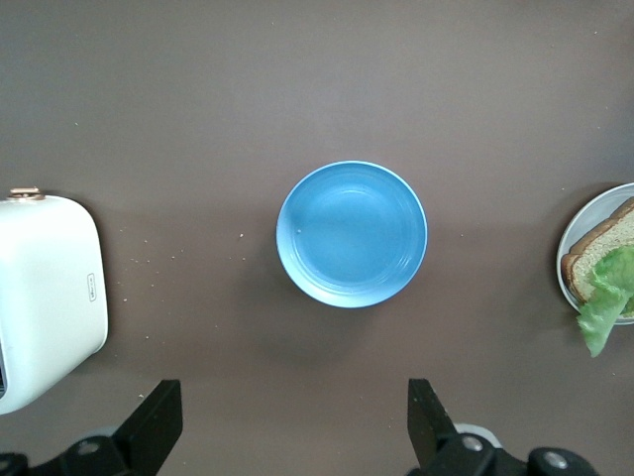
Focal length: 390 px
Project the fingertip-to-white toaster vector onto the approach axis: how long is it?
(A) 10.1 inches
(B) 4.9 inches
A
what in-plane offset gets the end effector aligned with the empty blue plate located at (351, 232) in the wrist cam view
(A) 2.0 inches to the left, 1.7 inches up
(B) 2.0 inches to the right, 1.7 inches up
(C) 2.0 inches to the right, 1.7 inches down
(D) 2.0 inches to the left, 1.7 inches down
B
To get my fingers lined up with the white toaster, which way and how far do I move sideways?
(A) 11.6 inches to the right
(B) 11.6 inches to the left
B
